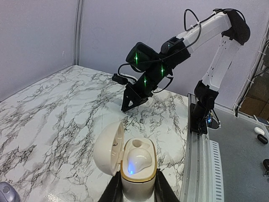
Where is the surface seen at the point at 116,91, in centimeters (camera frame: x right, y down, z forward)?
(-9.2, -5.6, 61.8)

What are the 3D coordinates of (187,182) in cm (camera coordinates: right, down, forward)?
(12.5, 19.6, 30.1)

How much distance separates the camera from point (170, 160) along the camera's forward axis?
35.3 cm

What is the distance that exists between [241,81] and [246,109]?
7.152 feet

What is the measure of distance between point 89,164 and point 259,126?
841 millimetres

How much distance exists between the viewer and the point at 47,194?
213 millimetres

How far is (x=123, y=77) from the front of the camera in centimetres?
46.4

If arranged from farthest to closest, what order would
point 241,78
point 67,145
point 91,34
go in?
point 91,34
point 241,78
point 67,145

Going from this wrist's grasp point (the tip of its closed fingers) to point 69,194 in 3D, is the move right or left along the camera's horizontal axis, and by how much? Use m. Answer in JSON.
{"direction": "left", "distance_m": 0.140}

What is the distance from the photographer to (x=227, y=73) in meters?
0.613

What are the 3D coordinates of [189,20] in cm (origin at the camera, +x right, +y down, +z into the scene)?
(24.5, -39.2, 56.4)

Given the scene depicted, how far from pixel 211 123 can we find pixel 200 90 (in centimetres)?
16.3

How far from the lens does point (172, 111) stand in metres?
0.556

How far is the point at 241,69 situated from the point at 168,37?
0.408 meters

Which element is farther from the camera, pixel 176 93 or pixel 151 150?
pixel 176 93

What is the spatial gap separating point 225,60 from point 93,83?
555mm

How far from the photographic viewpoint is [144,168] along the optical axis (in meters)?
0.077

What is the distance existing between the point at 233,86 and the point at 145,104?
1.590 ft

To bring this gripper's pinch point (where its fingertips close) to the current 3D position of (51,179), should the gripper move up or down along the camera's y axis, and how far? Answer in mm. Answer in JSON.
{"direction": "down", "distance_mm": 114}

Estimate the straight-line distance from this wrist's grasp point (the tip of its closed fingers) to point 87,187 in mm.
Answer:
230

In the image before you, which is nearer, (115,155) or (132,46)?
(115,155)

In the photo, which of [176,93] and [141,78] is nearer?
[141,78]

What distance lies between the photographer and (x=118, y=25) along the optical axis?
0.683m

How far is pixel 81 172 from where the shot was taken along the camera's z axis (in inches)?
11.07

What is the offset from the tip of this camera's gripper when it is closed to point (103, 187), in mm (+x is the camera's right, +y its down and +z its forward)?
(-74, 125, 170)

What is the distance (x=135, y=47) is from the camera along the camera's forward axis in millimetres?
363

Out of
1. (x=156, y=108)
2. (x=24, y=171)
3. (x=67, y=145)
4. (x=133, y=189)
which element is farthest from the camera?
(x=156, y=108)
